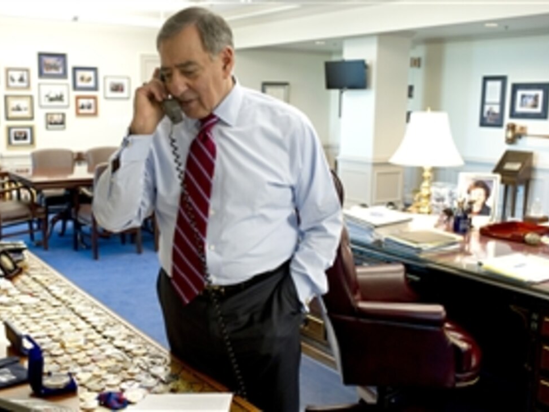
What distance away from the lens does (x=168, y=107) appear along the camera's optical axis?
1.43 meters

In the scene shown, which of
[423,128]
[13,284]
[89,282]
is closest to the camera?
[13,284]

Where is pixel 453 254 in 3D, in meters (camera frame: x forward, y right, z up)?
(2.61, 0.80, -0.22)

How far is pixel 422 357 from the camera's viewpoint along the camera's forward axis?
225cm

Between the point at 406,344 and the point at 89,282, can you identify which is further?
the point at 89,282

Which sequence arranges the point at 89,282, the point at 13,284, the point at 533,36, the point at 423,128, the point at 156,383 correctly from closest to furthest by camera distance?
the point at 156,383 → the point at 13,284 → the point at 423,128 → the point at 89,282 → the point at 533,36

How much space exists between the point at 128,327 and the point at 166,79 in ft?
2.38

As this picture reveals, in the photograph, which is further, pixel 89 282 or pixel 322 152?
pixel 89 282

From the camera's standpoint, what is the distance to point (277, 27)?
823cm

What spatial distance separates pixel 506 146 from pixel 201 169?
271 inches

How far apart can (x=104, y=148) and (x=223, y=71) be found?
6085 millimetres

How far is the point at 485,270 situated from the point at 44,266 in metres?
1.77

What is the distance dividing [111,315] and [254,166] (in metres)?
0.67

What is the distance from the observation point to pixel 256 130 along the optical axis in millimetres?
1512

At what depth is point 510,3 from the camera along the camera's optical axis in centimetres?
552

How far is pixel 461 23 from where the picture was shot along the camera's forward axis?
6.05m

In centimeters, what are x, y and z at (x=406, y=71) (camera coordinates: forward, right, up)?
(730, 165, 168)

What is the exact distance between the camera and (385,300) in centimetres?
266

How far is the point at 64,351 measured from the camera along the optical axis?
1494mm

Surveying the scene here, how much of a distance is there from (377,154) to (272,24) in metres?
2.59

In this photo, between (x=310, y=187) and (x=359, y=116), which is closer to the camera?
(x=310, y=187)

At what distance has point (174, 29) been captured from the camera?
1.35 metres

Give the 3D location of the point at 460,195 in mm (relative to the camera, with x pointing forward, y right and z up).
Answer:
(3288, 1044, 58)
